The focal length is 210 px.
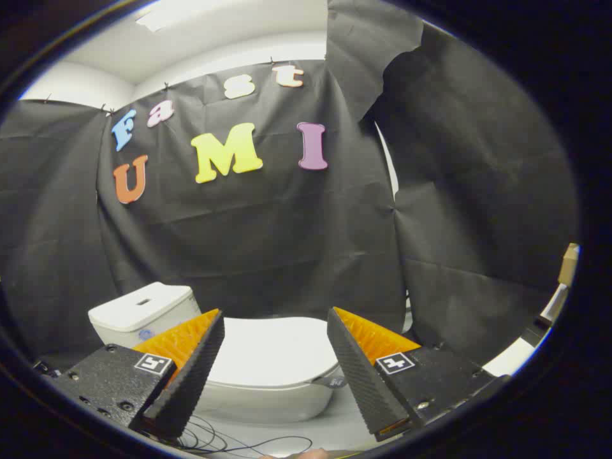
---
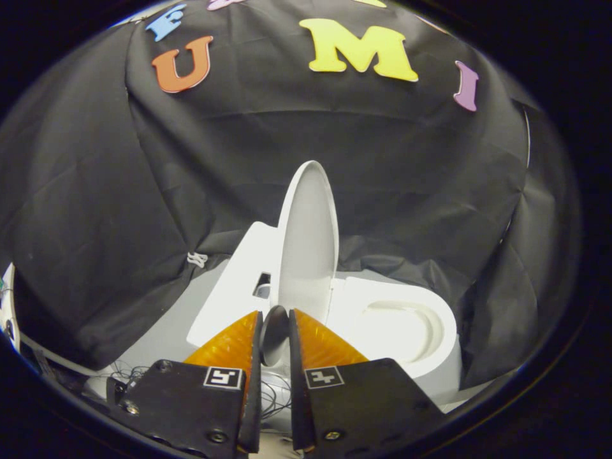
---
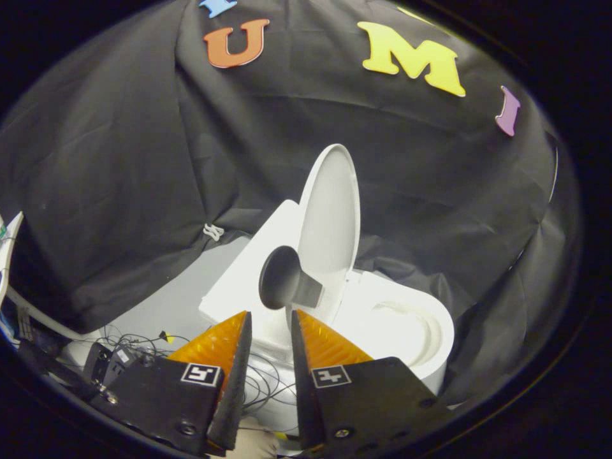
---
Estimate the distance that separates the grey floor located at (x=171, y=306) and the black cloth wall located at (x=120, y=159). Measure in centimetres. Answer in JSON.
{"answer_cm": 86.3}
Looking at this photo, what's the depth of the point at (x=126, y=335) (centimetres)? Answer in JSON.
{"answer_cm": 56.7}
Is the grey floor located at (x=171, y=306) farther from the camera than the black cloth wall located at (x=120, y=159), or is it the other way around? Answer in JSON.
{"answer": "grey floor"}
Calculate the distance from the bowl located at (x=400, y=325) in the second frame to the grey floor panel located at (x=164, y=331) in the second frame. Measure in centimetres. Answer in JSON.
{"answer_cm": 107.2}
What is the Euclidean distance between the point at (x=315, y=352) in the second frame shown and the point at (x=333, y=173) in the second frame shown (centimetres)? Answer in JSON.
{"answer_cm": 88.2}
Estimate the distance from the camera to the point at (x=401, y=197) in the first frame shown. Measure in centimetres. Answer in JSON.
{"answer_cm": 92.9}
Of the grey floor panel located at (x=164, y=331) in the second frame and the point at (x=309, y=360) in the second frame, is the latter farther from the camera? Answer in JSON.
{"answer": false}
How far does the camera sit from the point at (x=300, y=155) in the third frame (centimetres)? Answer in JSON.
{"answer_cm": 93.8}
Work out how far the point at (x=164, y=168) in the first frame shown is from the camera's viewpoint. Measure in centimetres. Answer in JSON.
{"answer_cm": 102.3}
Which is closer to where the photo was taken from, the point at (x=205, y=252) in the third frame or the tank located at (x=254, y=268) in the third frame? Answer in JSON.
{"answer": "tank located at (x=254, y=268) in the third frame"}
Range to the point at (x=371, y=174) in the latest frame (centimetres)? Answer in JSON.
{"answer_cm": 87.7}
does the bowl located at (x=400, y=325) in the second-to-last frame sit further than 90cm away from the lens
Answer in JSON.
{"answer": false}
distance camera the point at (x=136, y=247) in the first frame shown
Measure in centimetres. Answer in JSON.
{"answer_cm": 103.3}
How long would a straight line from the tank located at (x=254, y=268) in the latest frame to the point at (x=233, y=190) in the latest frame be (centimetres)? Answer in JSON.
{"answer_cm": 99.1}
